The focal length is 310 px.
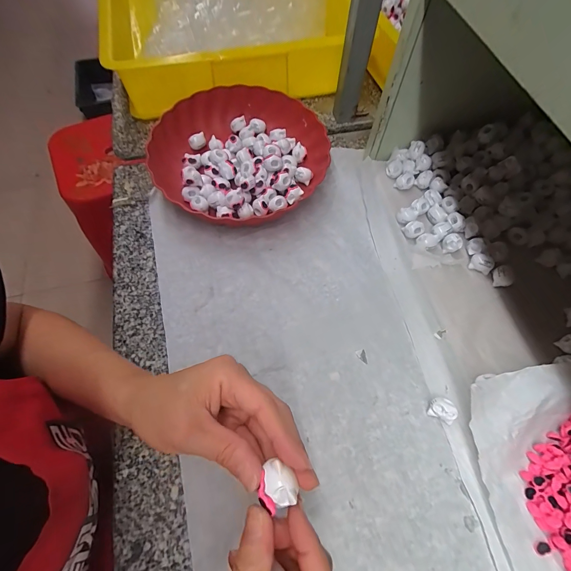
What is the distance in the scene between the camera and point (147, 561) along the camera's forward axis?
27.7cm

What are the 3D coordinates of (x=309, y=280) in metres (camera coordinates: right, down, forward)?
(0.031, -0.006, 0.400)

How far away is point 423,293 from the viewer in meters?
0.383

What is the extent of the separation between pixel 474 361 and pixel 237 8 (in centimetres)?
58.2

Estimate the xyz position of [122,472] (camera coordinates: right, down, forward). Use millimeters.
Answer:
(-159, 182, 306)

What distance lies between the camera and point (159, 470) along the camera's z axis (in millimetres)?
307

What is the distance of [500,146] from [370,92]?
25.7 cm

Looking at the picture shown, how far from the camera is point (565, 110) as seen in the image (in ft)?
0.622

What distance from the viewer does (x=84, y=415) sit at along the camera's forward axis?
0.319 m

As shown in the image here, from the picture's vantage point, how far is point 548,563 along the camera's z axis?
0.862ft

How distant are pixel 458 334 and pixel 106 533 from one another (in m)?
0.410

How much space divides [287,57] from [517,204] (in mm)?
387

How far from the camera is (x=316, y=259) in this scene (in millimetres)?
413

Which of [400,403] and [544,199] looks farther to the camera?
[544,199]

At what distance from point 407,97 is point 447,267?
217 millimetres

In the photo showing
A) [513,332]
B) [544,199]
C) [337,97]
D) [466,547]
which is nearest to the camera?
[466,547]

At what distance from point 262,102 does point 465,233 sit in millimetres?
361

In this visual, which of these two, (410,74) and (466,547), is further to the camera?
(410,74)

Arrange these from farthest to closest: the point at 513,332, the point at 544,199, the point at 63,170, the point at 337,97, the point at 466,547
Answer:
1. the point at 63,170
2. the point at 337,97
3. the point at 544,199
4. the point at 513,332
5. the point at 466,547

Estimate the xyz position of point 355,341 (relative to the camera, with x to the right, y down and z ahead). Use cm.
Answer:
(8.2, 6.5, 36.6)

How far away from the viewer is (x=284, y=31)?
556 millimetres

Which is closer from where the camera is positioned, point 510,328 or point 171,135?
point 510,328

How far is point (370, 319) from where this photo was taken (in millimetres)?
380
